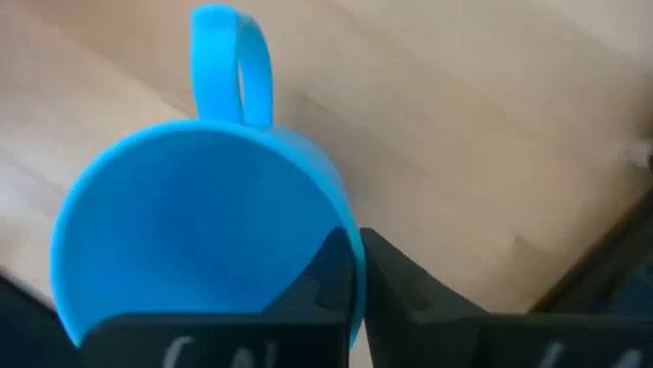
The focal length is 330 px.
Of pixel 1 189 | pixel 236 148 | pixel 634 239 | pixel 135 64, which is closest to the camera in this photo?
pixel 236 148

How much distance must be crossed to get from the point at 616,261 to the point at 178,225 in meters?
0.208

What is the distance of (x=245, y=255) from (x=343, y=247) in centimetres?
6.7

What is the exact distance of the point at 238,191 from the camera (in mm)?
132

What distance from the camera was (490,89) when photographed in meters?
0.170

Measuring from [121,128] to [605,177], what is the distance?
0.286m

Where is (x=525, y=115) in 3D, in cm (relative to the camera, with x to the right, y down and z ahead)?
(10.4, -3.6, 16.9)

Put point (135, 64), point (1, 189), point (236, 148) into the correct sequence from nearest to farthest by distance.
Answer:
point (236, 148)
point (135, 64)
point (1, 189)

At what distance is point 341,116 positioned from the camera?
188mm

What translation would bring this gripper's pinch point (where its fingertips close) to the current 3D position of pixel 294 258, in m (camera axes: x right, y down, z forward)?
(-0.023, 0.012, 0.027)

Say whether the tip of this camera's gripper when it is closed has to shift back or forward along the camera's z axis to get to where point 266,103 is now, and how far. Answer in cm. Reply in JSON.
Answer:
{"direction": "forward", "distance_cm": 3.5}

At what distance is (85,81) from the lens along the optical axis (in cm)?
21.2

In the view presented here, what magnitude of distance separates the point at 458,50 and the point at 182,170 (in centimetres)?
14.6

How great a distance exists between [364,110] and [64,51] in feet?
0.648

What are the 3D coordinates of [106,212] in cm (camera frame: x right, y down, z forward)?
(-6.7, 0.8, 10.0)

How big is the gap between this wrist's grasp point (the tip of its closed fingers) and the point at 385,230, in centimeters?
9.1

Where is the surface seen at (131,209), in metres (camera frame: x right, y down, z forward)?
(-0.064, 0.008, 0.108)

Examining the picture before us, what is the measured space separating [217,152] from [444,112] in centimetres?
12.1

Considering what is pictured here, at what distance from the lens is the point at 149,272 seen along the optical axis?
11.5 cm

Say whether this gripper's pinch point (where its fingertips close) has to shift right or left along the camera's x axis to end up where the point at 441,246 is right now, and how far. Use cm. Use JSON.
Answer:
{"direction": "right", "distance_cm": 5.7}

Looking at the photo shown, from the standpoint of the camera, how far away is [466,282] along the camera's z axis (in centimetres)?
19.4

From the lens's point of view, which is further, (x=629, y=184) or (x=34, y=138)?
(x=34, y=138)

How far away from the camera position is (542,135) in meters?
0.170

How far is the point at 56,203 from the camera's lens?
237 mm

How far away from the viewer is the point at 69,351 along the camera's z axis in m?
0.257

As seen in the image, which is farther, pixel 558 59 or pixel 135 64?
pixel 135 64
